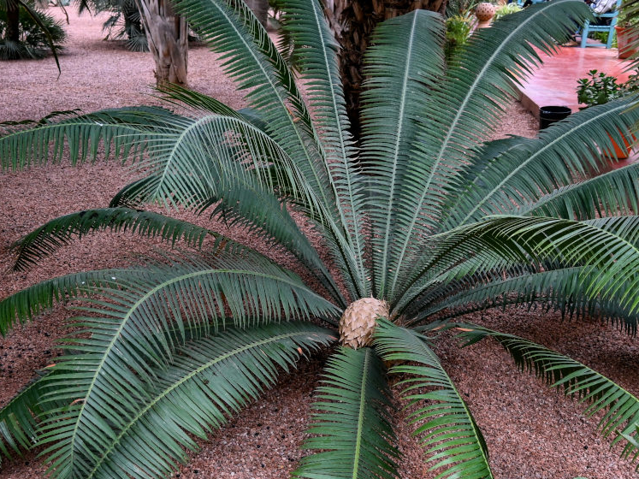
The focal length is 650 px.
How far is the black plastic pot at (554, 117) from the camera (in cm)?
573.0
